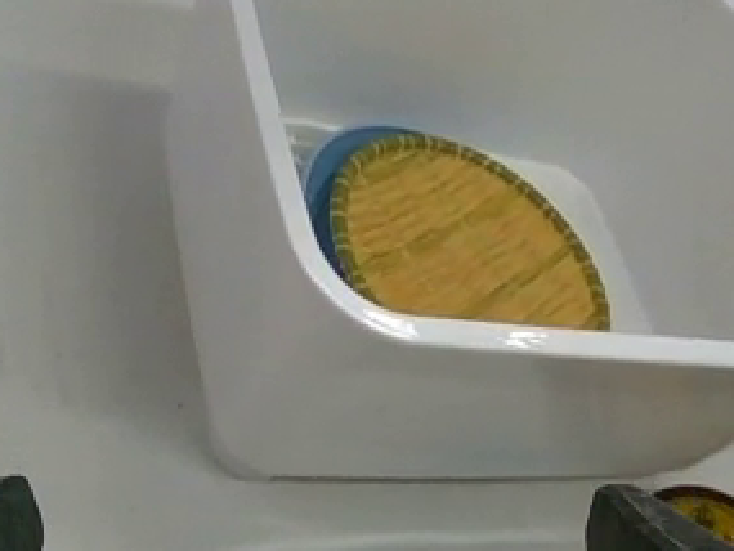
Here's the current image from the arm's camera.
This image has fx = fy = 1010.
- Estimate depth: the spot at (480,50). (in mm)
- 606 mm
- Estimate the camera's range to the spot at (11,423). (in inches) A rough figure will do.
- 17 in
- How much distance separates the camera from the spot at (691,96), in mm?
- 632 mm
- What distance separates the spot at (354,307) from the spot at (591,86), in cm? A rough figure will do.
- 37 cm
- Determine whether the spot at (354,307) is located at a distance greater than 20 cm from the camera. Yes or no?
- yes
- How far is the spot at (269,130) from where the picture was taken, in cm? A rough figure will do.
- 37 cm
